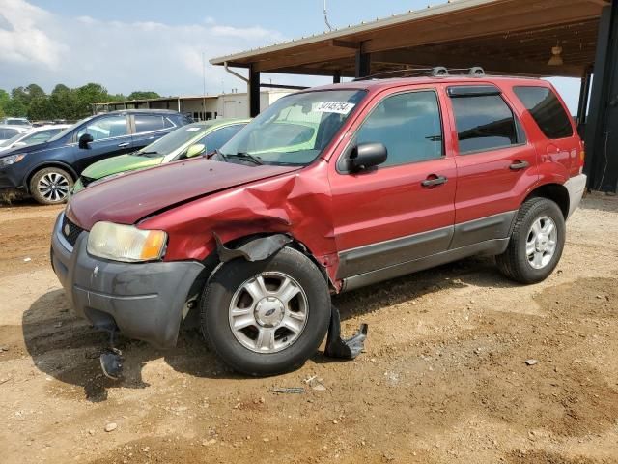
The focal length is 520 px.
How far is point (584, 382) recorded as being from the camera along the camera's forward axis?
318 centimetres

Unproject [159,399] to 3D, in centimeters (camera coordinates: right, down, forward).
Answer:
(-88, 99, 304)

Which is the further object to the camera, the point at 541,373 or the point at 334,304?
the point at 334,304

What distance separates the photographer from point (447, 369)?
11.0 feet

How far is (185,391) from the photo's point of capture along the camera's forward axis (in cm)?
313

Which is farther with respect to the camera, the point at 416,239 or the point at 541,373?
the point at 416,239

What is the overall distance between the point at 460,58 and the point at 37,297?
1475 cm

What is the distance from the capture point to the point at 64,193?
9.88m

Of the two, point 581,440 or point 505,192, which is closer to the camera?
point 581,440

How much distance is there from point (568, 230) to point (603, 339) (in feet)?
11.6

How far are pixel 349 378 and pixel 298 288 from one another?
0.65 metres

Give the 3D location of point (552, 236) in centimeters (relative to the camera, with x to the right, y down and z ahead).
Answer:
(231, 4, 489)

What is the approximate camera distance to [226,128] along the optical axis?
7.79 metres

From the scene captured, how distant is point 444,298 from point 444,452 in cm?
211

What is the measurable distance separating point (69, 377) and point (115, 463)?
40.3 inches

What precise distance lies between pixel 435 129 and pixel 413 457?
2.48m

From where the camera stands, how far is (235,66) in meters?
18.1

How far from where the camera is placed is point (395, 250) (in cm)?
382

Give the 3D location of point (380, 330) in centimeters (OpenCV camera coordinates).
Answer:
(55, 74, 392)

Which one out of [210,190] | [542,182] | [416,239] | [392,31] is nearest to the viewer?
[210,190]

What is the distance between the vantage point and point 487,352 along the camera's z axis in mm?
3566

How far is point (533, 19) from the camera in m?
10.1

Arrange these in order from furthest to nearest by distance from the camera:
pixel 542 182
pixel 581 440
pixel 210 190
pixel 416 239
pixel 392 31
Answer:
pixel 392 31
pixel 542 182
pixel 416 239
pixel 210 190
pixel 581 440
